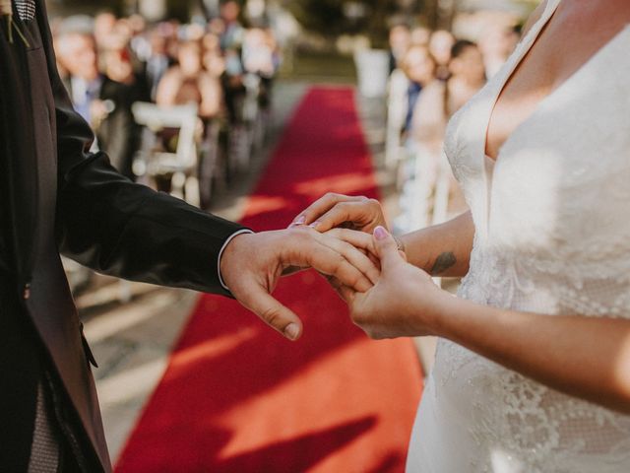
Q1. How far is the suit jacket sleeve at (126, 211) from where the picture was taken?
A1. About 1181 mm from the camera.

